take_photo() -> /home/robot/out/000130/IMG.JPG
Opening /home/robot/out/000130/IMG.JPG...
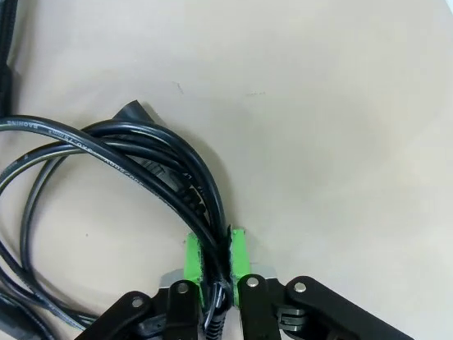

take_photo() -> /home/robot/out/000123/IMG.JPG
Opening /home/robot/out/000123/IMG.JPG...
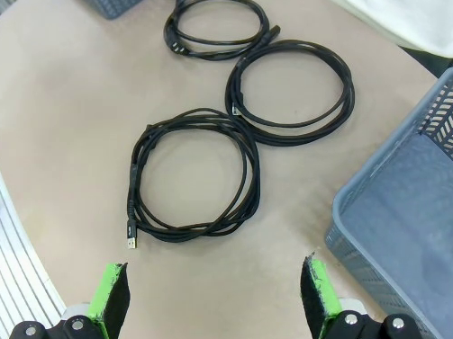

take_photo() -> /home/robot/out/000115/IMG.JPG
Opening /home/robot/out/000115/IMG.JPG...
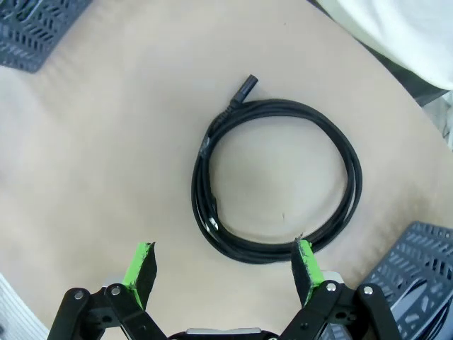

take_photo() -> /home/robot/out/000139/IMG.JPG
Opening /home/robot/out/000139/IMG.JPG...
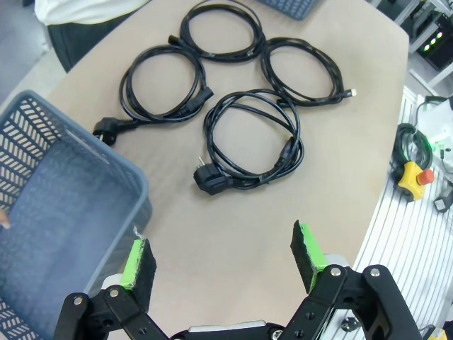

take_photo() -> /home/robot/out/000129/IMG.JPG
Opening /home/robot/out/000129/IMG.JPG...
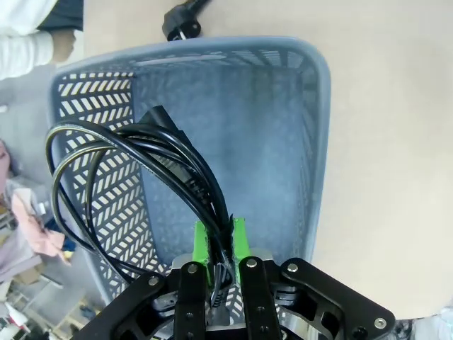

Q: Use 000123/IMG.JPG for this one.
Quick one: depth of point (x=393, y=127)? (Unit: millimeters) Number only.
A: 385
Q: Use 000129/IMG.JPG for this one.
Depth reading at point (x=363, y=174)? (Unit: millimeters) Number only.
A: 258
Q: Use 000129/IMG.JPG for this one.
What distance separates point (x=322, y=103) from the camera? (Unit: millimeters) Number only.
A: 131
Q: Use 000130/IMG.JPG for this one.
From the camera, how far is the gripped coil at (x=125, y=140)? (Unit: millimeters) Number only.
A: 129
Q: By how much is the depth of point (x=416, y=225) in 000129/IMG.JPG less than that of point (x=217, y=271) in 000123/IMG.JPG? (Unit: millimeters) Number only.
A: 98
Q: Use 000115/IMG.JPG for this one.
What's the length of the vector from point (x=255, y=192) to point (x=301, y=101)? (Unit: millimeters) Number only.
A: 106
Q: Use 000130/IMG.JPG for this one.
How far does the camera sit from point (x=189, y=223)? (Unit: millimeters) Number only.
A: 133
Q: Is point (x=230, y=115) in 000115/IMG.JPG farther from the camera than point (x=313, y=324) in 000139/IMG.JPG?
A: Yes.
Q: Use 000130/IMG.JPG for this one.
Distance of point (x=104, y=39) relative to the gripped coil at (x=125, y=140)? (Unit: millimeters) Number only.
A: 51
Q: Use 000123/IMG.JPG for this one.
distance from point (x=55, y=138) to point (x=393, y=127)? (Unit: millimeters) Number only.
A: 486
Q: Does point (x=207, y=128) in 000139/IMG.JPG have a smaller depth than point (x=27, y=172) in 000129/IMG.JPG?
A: Yes.
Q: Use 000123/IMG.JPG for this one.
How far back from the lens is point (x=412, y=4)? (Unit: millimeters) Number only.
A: 374
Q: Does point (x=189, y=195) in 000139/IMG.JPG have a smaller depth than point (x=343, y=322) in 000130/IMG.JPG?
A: No.
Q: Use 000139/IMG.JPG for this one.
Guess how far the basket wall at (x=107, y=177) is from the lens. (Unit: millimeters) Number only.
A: 347
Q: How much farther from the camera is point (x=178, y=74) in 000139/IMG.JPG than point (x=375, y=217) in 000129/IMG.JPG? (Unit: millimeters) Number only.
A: 144
